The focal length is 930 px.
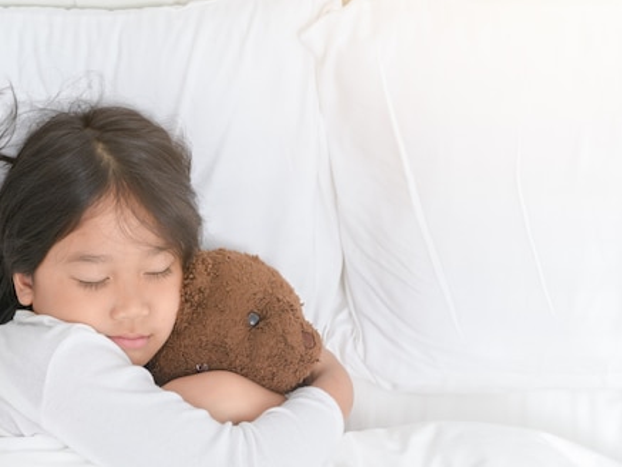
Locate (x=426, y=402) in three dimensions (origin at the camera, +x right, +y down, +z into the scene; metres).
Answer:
(0.15, 0.22, 1.24)

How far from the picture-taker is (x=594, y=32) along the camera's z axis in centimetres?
116

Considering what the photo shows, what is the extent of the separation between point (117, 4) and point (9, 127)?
0.25 metres

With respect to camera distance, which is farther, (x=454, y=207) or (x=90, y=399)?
(x=454, y=207)

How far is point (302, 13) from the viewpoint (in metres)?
1.22

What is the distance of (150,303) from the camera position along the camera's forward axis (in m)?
1.00

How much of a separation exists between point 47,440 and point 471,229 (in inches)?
21.8

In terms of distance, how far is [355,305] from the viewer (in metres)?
1.24

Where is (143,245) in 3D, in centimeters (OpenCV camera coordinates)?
(-18, 1, 101)

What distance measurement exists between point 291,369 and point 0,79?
1.79 feet

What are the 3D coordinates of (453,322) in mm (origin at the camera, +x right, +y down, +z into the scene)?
(178, 111, 1178)

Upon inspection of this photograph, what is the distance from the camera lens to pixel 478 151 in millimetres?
1145

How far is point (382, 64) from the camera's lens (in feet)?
3.84

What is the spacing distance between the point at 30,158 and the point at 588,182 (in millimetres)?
662

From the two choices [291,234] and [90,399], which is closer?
[90,399]

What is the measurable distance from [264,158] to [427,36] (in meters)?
0.26

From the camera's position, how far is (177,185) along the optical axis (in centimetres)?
108

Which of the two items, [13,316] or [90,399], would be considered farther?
[13,316]

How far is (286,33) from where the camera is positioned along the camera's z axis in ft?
3.96

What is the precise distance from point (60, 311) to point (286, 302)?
248mm

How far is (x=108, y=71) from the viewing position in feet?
3.96
